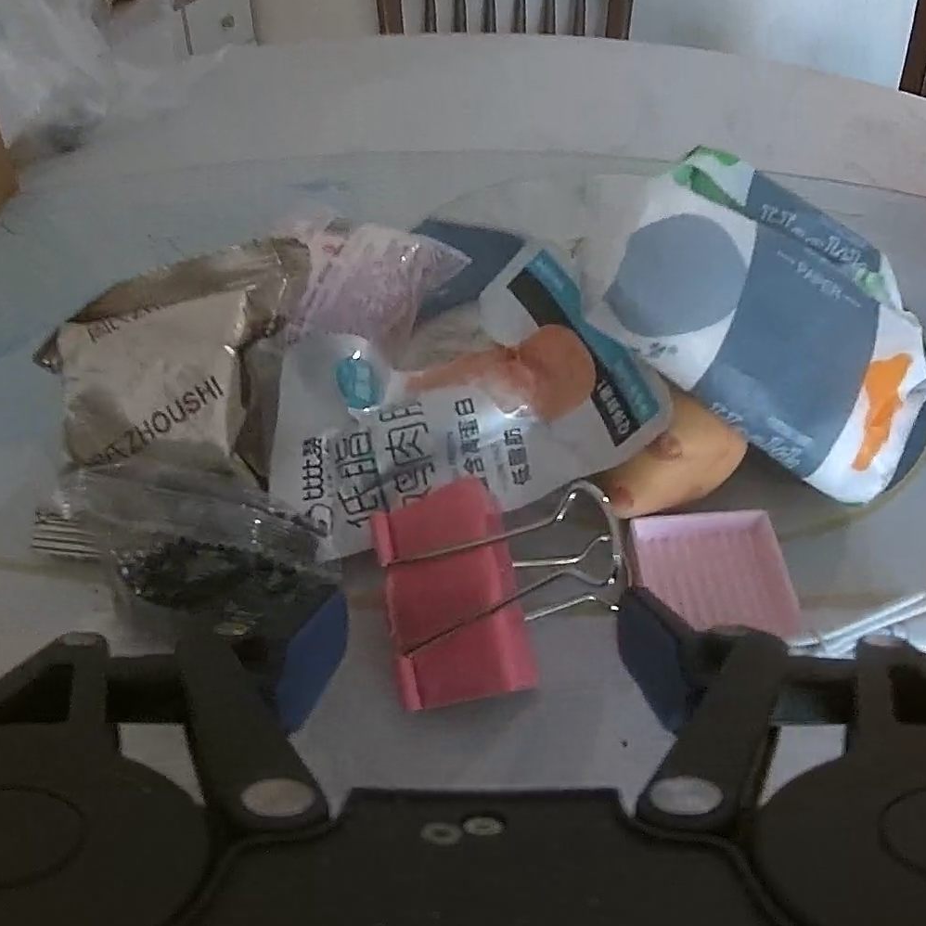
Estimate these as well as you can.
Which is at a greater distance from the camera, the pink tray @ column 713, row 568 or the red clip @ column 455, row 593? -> Depth comparison of the pink tray @ column 713, row 568 and the red clip @ column 455, row 593: the farther is the pink tray.
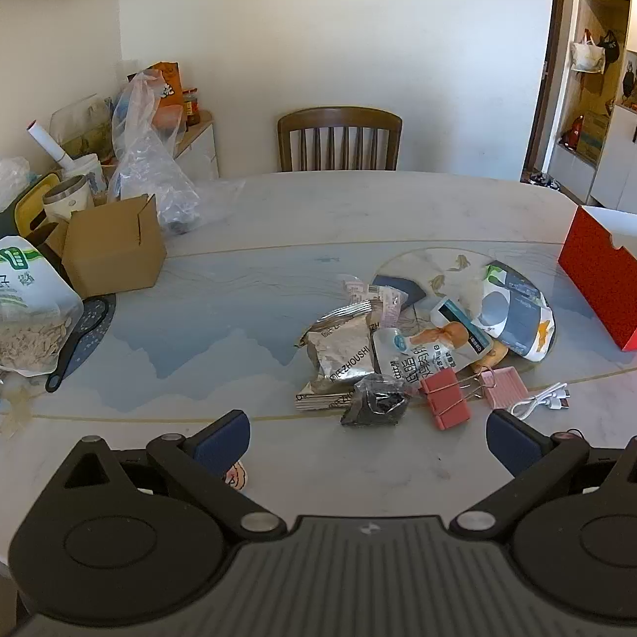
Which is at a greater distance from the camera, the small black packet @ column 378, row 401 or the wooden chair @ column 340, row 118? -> Depth comparison of the small black packet @ column 378, row 401 and the wooden chair @ column 340, row 118: the farther is the wooden chair.
